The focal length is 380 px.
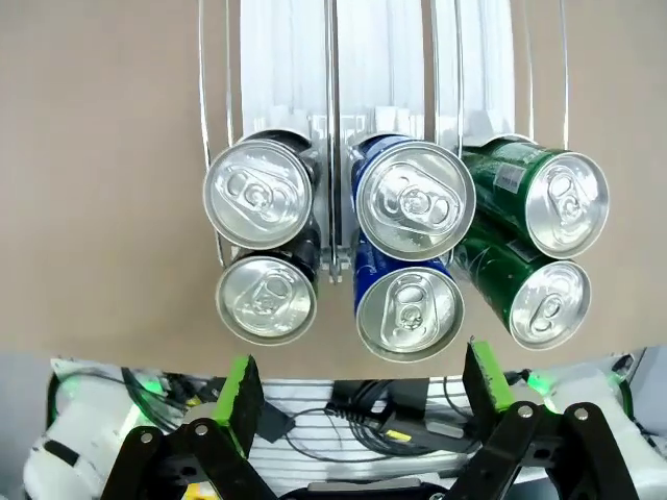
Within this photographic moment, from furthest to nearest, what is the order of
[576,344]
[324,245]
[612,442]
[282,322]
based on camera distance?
[576,344] → [324,245] → [282,322] → [612,442]

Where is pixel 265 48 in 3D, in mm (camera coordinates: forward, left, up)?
(251, 51, 154)

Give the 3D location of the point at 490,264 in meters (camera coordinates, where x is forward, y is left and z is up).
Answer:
(0.203, -0.090, -0.005)

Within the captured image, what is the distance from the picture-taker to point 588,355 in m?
0.353

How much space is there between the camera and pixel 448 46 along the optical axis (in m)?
0.249

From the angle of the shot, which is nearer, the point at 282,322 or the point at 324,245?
the point at 282,322

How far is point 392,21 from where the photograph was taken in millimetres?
244

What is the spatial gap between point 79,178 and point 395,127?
284mm

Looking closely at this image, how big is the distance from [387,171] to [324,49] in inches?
6.23

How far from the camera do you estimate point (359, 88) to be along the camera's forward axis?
0.860ft

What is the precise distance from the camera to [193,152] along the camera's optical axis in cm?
28.5

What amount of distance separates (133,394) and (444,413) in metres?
0.502

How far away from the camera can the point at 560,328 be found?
6.88 inches

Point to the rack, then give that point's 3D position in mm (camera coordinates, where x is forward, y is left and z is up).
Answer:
[282, 63], at (255, 37, 143)

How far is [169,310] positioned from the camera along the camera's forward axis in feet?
1.099

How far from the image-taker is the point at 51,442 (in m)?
0.374

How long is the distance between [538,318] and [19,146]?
1.513 feet

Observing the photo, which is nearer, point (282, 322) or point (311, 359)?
point (282, 322)
